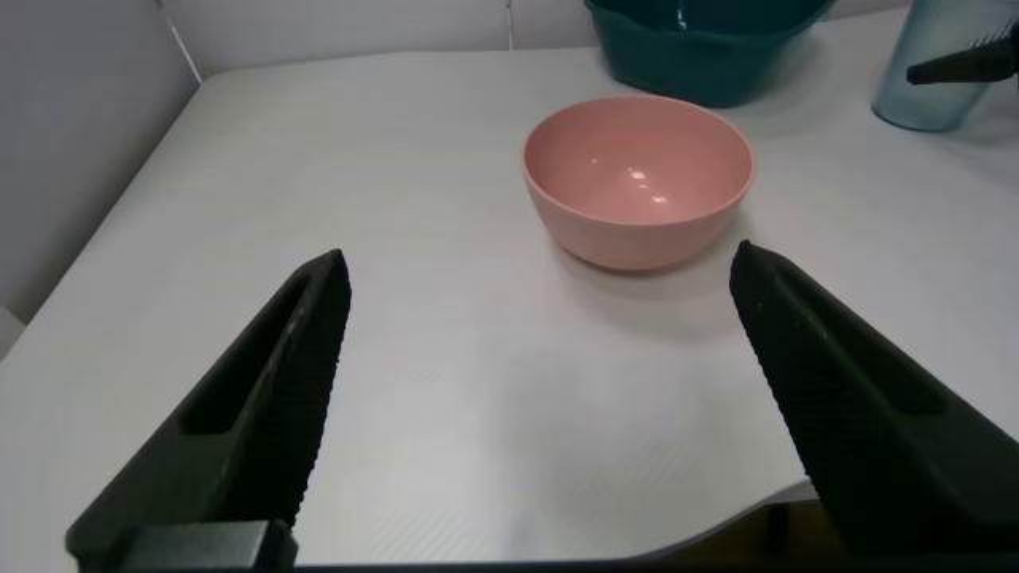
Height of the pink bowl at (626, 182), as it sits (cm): 6.8
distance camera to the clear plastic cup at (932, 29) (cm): 41.2
